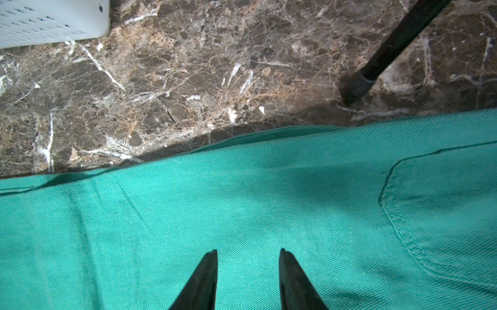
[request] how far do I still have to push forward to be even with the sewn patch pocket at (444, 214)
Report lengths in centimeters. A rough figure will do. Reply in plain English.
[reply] The axial distance from the jaws to the sewn patch pocket at (444, 214) is 4 cm.
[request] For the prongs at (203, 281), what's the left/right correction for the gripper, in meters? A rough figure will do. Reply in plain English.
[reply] Measured left/right from the fingertips, the prongs at (203, 281) sits 0.02 m to the left.
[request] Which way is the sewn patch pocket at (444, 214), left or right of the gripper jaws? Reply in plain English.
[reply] Aligning the TCP with the sewn patch pocket at (444, 214) requires a shift to the right.
